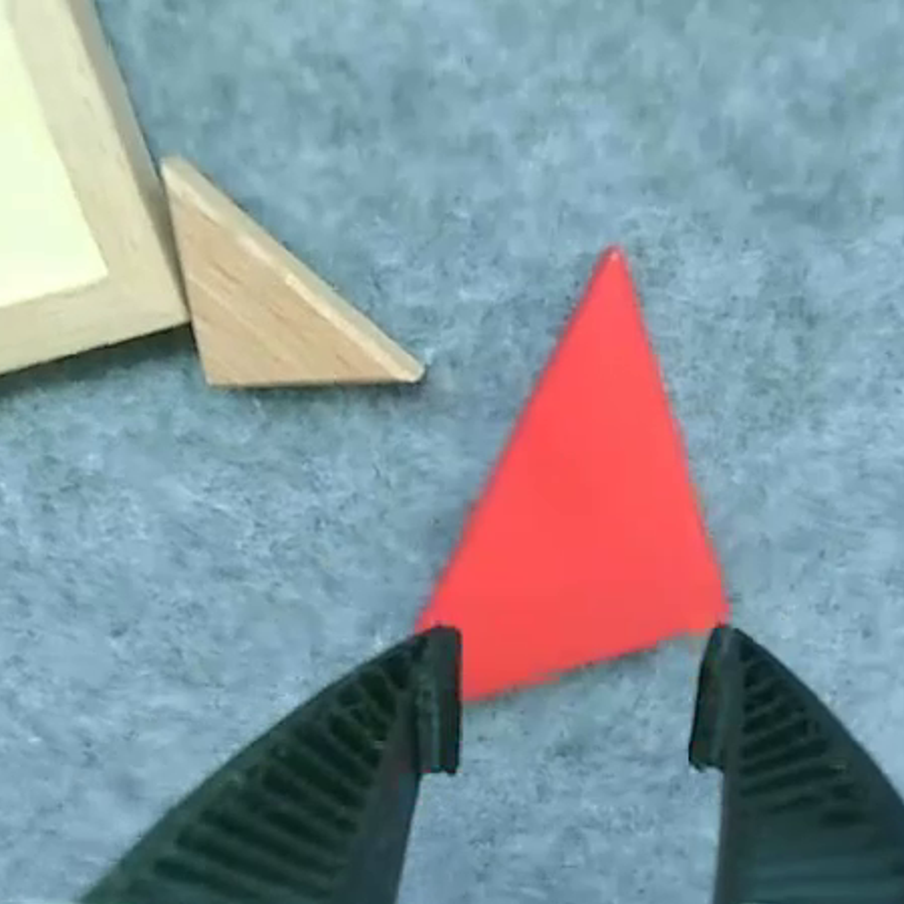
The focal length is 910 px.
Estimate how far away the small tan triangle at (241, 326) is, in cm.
14.8
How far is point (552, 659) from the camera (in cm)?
16.6
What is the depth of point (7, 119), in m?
0.139
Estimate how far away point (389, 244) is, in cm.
14.5
